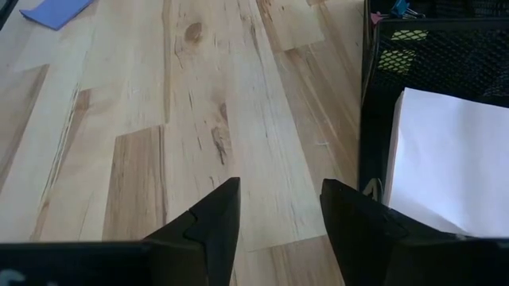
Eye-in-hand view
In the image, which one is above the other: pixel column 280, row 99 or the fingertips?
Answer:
In the image, pixel column 280, row 99 is above the fingertips.
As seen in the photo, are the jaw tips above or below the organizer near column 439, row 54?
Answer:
The jaw tips appear below the organizer near column 439, row 54 in the photo.
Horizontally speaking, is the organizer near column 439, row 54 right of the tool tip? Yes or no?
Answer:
Yes.
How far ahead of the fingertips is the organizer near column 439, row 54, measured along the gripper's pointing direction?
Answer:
4.4 centimetres from the fingertips.
